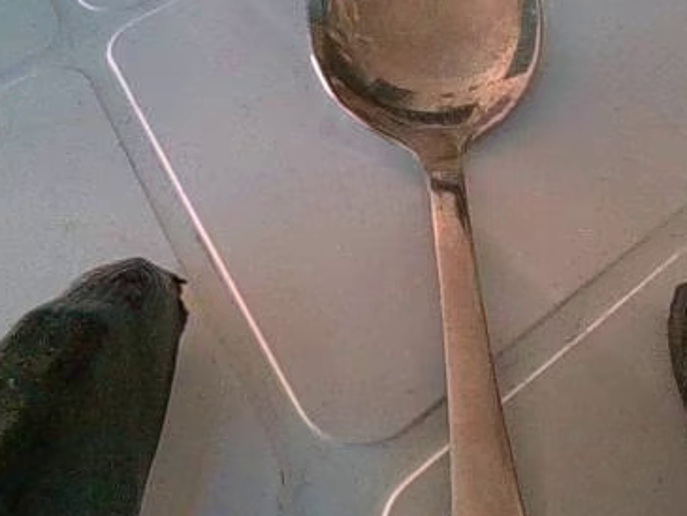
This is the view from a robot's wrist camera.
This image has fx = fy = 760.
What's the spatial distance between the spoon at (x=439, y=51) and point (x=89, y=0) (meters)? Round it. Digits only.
0.08
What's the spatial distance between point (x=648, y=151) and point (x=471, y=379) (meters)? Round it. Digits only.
0.05
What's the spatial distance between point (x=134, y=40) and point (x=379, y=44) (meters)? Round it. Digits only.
0.05
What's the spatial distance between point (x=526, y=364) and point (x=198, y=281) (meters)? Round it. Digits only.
0.05
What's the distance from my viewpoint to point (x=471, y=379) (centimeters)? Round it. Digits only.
10
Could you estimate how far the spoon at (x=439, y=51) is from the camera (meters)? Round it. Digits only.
0.13
